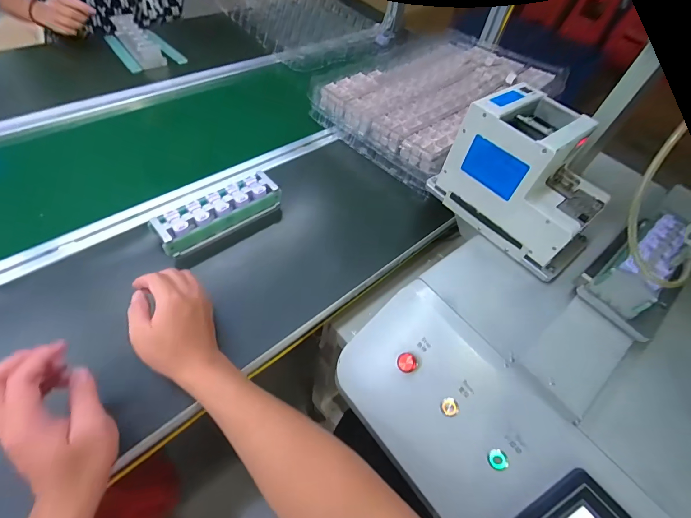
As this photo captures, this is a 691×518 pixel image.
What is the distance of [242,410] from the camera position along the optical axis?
0.354 metres

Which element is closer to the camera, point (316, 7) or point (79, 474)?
point (79, 474)

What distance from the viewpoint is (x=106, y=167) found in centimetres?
77.0

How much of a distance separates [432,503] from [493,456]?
9.4 centimetres

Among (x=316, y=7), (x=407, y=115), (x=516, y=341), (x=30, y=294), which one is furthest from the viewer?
(x=316, y=7)

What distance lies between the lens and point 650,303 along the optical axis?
0.410 metres

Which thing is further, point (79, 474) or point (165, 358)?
point (165, 358)

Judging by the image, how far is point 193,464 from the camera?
0.981 metres

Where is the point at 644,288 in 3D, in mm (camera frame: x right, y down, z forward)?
(366, 36, 410)

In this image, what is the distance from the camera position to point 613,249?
504mm

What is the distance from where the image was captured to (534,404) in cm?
37.4

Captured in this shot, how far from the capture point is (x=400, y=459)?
0.420 meters

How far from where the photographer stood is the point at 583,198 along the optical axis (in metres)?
0.488

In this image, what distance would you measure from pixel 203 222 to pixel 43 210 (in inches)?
20.29

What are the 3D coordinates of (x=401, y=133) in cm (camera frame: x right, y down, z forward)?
(10.9, -24.3, 65.0)

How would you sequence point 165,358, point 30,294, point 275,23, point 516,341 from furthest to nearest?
1. point 275,23
2. point 30,294
3. point 516,341
4. point 165,358

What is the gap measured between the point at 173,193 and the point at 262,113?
0.425 metres

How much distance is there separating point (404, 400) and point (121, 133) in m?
0.815

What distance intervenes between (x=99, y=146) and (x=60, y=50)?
0.420 metres

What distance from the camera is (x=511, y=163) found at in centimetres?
44.8

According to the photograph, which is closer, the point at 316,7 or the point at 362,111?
the point at 362,111

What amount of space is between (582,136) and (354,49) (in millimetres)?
792

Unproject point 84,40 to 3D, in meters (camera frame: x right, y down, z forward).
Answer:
(-0.705, -0.589, 0.903)
